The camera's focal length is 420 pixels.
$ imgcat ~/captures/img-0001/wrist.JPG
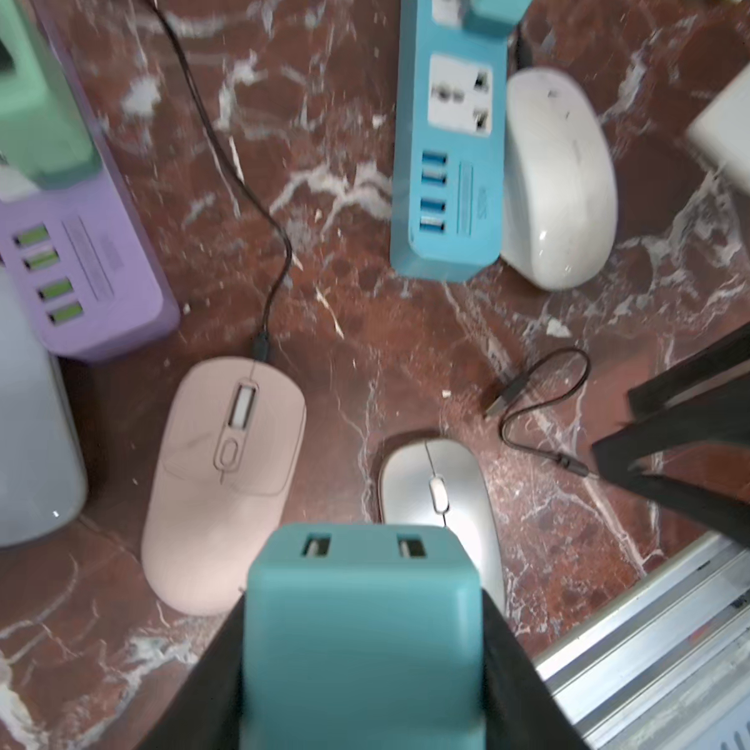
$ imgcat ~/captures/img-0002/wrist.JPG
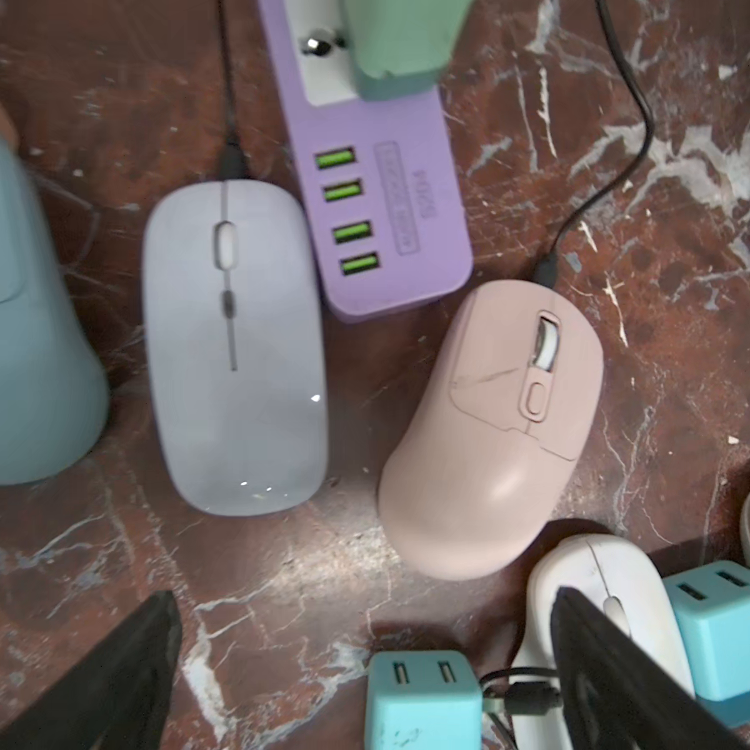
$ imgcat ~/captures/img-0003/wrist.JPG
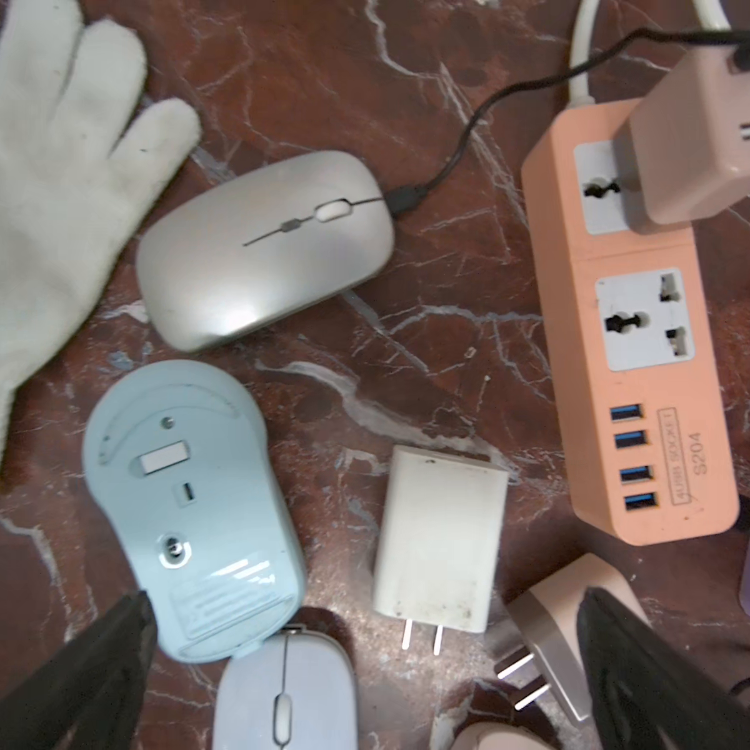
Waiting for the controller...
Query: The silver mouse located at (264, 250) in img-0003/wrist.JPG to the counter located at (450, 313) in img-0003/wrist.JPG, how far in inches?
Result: It comes to 3.3 inches.
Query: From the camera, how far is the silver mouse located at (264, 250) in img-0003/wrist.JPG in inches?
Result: Estimated at 6.6 inches.
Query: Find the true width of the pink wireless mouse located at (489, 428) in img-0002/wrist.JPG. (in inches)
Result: 2.3 inches, roughly.
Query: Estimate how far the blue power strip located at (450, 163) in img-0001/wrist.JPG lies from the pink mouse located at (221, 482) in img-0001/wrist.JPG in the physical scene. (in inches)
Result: Around 6.9 inches, point to point.
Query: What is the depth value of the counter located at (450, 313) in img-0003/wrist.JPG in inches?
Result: It's 7.5 inches away.
